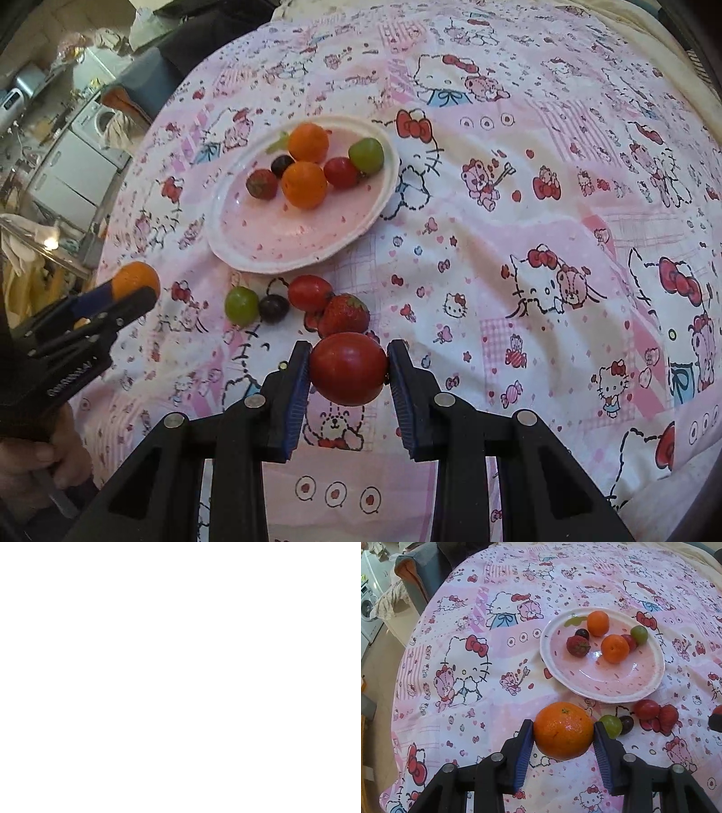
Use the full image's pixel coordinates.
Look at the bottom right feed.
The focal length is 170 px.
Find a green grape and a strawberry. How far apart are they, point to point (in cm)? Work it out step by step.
Green grape: at (638, 634), depth ≈ 25.6 cm
Strawberry: at (578, 646), depth ≈ 24.8 cm
Difference across the image ≈ 10.8 cm
Depth difference = 25.6 − 24.8 = 0.8 cm
Total distance = √(difference across the image² + depth difference²) = √(10.8² + 0.8²) = 10.8 cm
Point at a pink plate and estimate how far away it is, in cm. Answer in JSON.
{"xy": [616, 685], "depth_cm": 23.6}
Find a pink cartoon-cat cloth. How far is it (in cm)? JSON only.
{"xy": [479, 670], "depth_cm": 23.5}
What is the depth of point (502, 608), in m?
0.305
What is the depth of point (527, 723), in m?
0.110
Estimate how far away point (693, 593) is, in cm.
38.8
